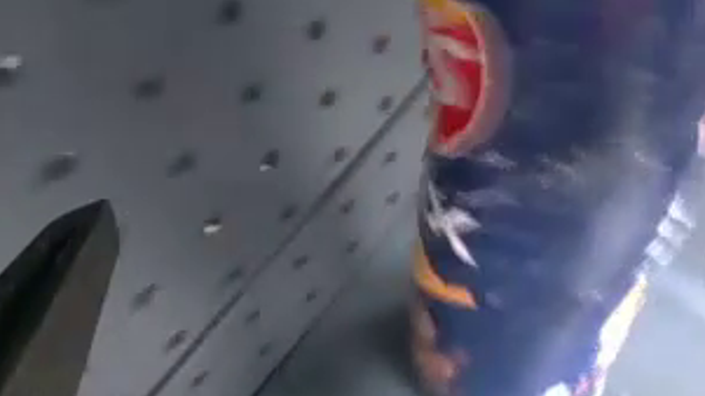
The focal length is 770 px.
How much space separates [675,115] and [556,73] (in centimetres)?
1.9

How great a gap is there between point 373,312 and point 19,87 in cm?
16.8

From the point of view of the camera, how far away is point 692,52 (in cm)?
10.4

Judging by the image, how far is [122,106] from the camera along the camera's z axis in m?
0.15

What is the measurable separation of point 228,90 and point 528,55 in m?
0.09

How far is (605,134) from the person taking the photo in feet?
0.39

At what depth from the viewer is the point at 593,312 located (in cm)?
16.1

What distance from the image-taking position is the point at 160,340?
0.652 feet

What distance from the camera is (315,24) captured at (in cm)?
20.2

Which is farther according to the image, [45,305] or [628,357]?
[628,357]

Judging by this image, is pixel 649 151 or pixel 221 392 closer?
pixel 649 151

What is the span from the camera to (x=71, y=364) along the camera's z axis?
0.10 meters

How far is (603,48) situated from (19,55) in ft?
0.30

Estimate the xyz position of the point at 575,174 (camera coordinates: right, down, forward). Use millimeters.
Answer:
(36, -4, 126)

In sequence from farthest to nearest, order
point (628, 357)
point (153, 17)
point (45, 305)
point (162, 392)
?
point (628, 357) > point (162, 392) > point (153, 17) > point (45, 305)

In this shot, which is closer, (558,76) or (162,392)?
(558,76)

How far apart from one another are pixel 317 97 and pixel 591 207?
0.323 feet

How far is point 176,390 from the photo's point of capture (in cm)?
21.6

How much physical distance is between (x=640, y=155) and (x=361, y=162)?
137mm

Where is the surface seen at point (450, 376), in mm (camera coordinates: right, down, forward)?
(27, 48, 206)

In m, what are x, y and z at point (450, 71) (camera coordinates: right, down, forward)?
(0.016, -0.020, 0.124)

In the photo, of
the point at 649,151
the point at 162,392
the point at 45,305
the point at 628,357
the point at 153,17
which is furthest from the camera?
the point at 628,357

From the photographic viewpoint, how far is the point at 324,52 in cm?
20.6
